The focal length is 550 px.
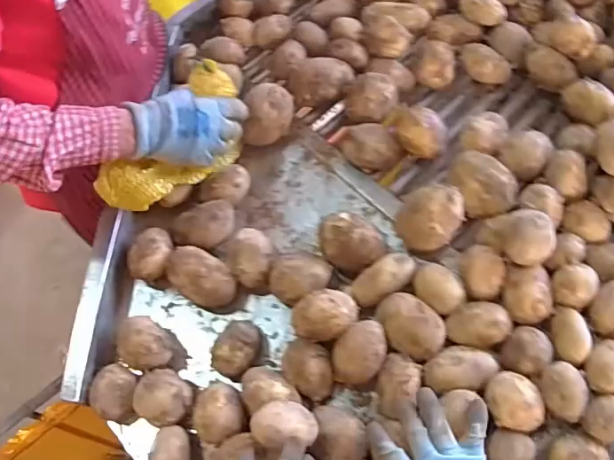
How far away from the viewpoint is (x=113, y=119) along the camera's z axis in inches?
21.78

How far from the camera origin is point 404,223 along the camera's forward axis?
1.996ft

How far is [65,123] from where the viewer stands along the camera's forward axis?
51.8cm

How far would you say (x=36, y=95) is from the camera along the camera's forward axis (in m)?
0.54

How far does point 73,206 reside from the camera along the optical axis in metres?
0.72

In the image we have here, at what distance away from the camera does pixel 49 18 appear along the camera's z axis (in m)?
0.47

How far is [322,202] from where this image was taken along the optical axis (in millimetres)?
679

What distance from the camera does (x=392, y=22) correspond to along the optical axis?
0.70 metres
